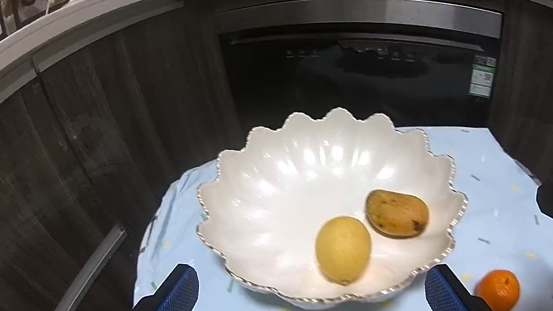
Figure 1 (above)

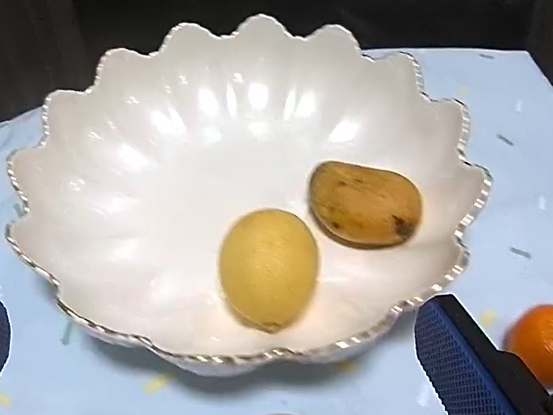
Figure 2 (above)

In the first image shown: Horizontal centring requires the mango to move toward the left.
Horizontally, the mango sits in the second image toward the right.
